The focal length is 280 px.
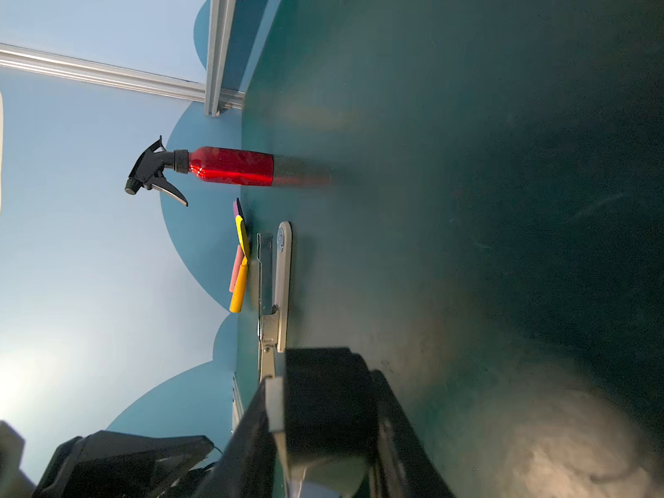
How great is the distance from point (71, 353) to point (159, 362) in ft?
0.629

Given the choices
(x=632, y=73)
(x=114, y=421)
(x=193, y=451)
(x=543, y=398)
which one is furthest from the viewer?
(x=114, y=421)

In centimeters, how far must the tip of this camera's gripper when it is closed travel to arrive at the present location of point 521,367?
7.2

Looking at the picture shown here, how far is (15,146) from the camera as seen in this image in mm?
560

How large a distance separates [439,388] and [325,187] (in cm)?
16.5

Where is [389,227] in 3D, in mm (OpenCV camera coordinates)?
(33, -13, 166)

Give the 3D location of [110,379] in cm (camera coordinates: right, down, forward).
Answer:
(-55.0, 30.0, 68.3)

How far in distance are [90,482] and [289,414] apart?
19.9 cm

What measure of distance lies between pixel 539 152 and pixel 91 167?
846 millimetres

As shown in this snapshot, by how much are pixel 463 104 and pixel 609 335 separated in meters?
0.090

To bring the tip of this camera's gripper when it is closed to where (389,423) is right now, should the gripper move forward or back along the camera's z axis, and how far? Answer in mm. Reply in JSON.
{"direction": "back", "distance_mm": 23}

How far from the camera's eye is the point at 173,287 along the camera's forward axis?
2.375 feet

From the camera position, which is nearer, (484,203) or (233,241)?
(484,203)

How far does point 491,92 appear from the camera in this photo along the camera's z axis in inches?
4.25

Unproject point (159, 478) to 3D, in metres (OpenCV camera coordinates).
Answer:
(-0.119, 0.146, 0.195)

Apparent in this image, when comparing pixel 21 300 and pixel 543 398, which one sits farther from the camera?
pixel 21 300

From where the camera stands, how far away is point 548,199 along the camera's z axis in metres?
0.093

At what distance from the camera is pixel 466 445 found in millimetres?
125

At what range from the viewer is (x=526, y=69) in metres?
0.097

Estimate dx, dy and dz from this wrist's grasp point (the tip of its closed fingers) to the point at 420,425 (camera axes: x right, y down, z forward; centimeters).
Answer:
(5.0, 3.8, 5.0)

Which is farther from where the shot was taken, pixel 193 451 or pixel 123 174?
pixel 123 174

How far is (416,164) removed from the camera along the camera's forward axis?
14.5 centimetres

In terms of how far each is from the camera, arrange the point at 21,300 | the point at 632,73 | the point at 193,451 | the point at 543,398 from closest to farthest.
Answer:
the point at 632,73
the point at 543,398
the point at 193,451
the point at 21,300

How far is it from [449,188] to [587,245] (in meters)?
0.053

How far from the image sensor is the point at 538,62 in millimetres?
93

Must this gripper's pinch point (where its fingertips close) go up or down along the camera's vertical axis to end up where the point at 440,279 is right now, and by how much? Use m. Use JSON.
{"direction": "up", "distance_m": 0.031}

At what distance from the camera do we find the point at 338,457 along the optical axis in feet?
0.246
